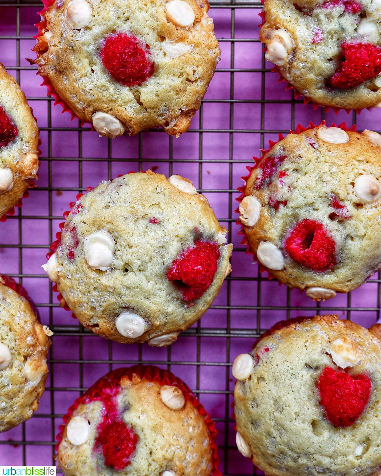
Could you tell me whether the raspberry at (x=195, y=269) would fit into a gap 30 millimetres wide? Reply YES or NO. Answer: YES
how wide the white chocolate chip at (x=99, y=250) is? A rough figure will do. Reply in plain English. Answer: Measured across, the white chocolate chip at (x=99, y=250) comes to 11 millimetres.
What size is the raspberry at (x=195, y=269) along its longest edge? A rough figure will do. Reply in plain English. Answer: Based on the photo, the length of the raspberry at (x=195, y=269) is estimated at 22 millimetres.
Estimate how far the raspberry at (x=195, y=269) lies from the white chocolate chip at (x=99, y=250) in the physical scene. A rough figure will do. Reply in plain English. Answer: The vector from the white chocolate chip at (x=99, y=250) to the raspberry at (x=195, y=269) has a length of 35 millimetres.
